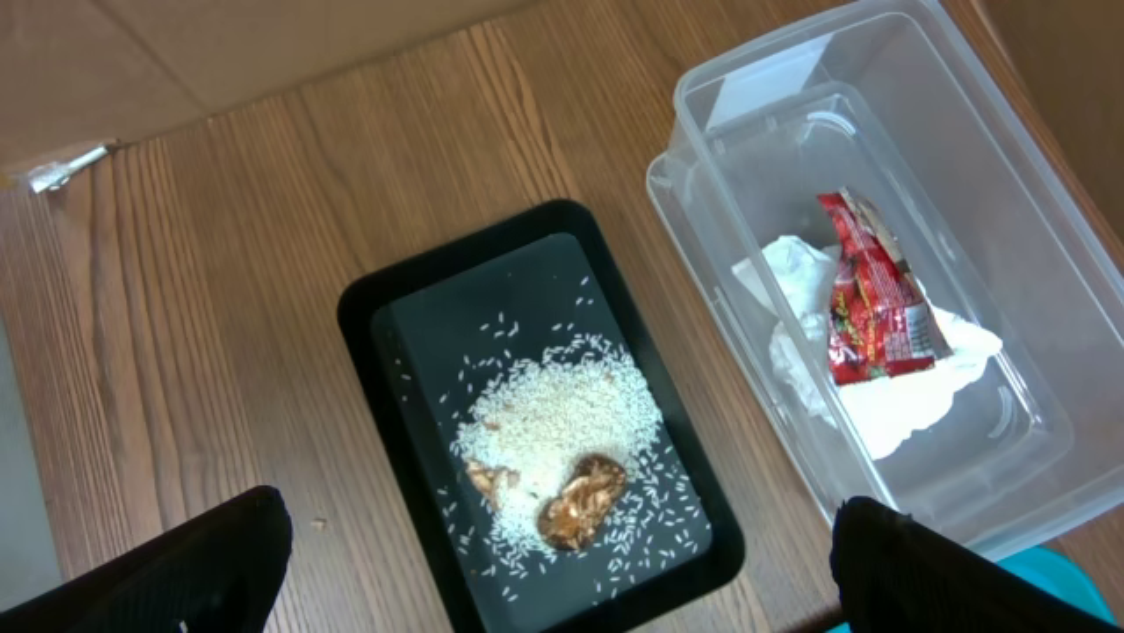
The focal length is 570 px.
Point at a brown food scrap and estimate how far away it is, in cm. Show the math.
Pixel: (575, 512)
Endpoints: (555, 546), (608, 459)
Span in the image = sqrt((608 - 555)^2 + (546 - 459)^2) = 102 px
Physical span ≈ 6.8 cm
Depth = focal length * physical span / span in the image = 570 * 6.8 / 102 = 38.0 cm
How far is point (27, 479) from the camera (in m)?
0.389
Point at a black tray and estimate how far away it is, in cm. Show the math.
Pixel: (520, 269)
Endpoints: (402, 491), (670, 382)
Span in the image = sqrt((670 - 402)^2 + (491 - 382)^2) = 289 px
Physical span ≈ 20.1 cm
Depth = focal length * physical span / span in the image = 570 * 20.1 / 289 = 39.6 cm
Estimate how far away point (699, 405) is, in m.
0.408
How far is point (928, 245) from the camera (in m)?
0.435
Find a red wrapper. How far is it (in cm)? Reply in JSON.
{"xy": [884, 334], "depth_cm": 35.9}
